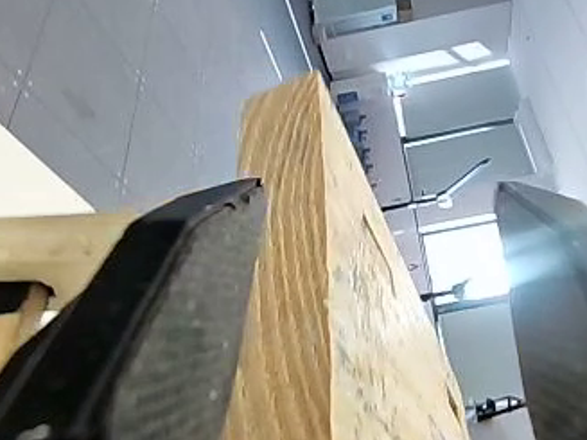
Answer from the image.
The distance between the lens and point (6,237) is 0.163 m.
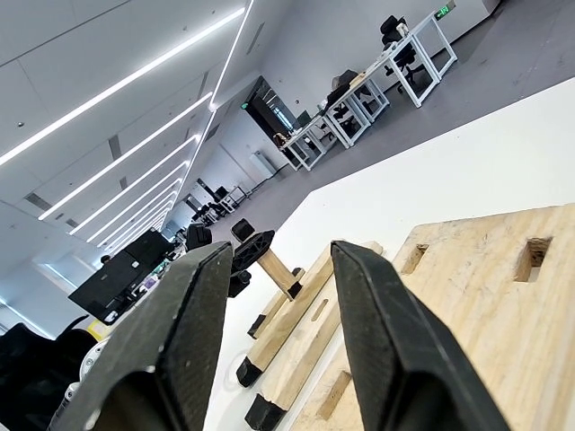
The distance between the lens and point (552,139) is 0.274 m.
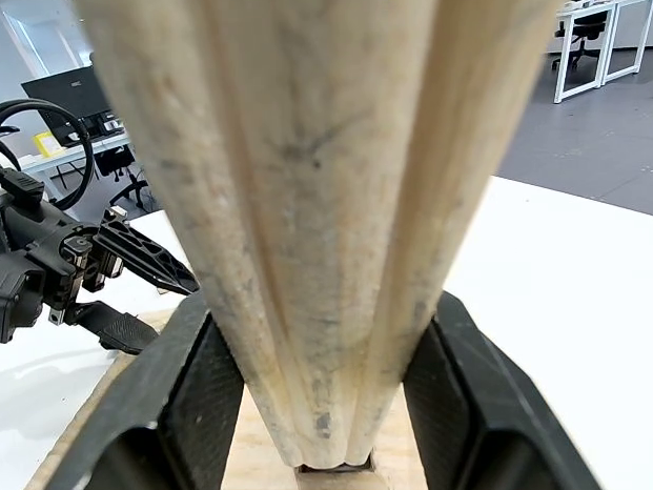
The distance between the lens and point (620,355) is 0.181 m.
